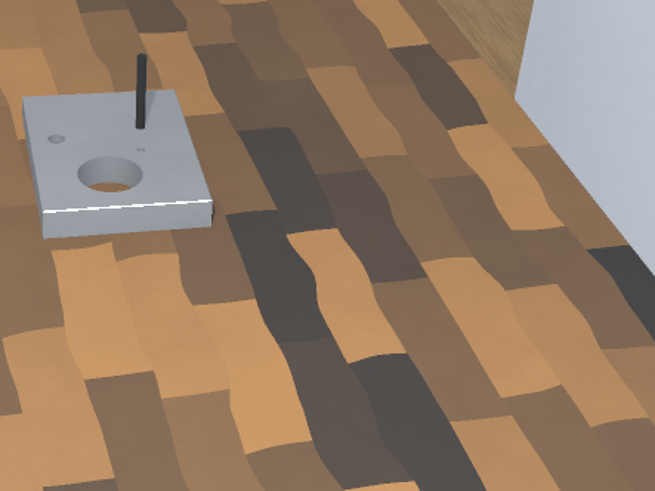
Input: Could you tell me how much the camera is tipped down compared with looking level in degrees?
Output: 36 degrees
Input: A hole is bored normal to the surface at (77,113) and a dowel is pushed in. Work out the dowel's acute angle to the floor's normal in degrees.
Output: 0 degrees
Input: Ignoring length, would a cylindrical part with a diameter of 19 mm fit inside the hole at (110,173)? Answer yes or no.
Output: yes
